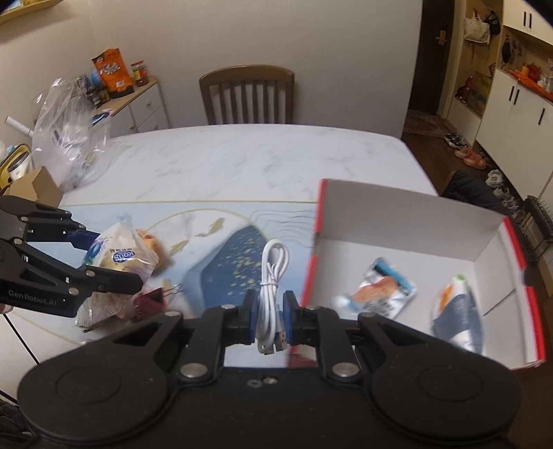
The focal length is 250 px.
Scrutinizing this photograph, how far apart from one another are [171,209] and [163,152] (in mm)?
225

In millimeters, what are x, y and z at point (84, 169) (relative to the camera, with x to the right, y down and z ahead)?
(-482, -175, 522)

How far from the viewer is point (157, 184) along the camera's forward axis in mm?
483

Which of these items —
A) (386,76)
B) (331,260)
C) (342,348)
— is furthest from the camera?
(386,76)

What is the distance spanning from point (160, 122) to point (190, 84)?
0.256 meters

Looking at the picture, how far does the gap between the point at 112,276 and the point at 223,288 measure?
0.157 metres

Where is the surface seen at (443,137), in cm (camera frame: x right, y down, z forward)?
(176.5, -101.6, 206.1)

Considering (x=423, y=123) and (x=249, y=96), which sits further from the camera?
(x=423, y=123)

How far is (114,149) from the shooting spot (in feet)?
1.999

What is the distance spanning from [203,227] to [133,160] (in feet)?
1.101

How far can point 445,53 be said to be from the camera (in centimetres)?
175.7

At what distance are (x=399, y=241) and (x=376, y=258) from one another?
4.3 centimetres

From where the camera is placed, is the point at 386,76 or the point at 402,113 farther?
the point at 402,113

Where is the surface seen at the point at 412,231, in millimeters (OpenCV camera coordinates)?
(194, -8, 317)

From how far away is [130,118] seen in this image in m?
0.898

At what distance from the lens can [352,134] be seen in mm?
568

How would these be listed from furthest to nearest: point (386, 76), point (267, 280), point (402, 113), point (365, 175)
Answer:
point (402, 113), point (386, 76), point (365, 175), point (267, 280)

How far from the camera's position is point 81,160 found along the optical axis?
526 mm

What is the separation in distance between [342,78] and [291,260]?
105.2 centimetres

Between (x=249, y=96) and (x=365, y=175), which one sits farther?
(x=249, y=96)

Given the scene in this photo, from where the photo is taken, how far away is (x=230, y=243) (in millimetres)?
374

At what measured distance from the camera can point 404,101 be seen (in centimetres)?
104.3

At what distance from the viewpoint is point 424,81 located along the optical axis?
2091mm
